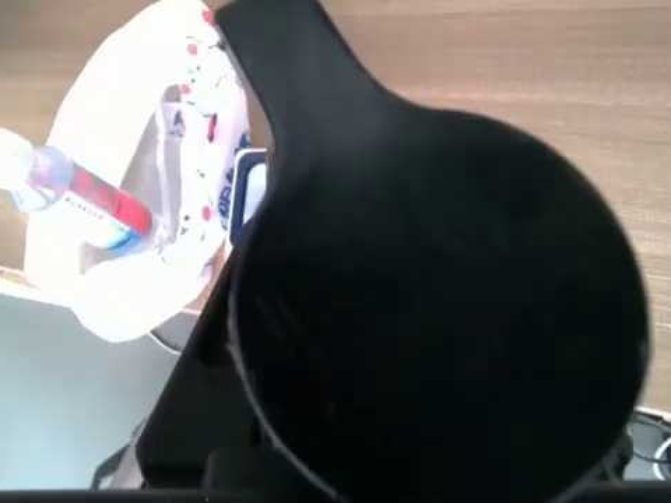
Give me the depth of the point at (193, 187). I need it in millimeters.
410 mm
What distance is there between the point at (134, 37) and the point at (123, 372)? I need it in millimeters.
1008 mm
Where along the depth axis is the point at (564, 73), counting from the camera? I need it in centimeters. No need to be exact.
46 cm
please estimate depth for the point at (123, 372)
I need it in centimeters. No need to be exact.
123 cm
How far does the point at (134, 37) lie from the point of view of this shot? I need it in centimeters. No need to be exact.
49 cm
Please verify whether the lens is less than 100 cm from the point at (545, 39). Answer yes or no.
yes
